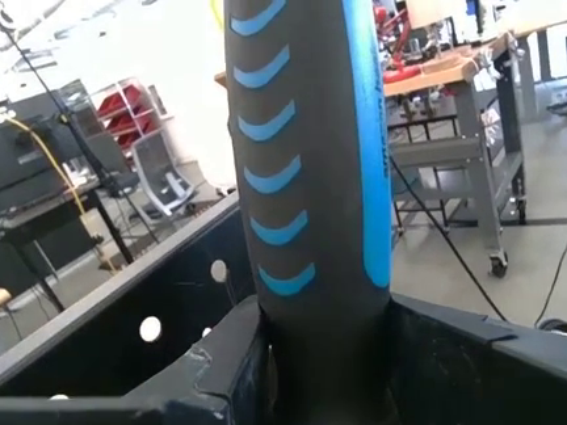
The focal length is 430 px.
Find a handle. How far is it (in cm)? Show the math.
Pixel: (309, 197)
Endpoints: (247, 240), (390, 228)
Apparent size = √((390 - 247)² + (240 - 228)²) = 144 px
Physical size ≈ 3.0 cm
Distance from the camera = focal length · physical size / apparent size = 430 · 3.0 / 144 = 9.0 cm
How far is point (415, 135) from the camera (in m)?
2.241
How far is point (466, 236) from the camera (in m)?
2.482
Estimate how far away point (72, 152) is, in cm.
239.6
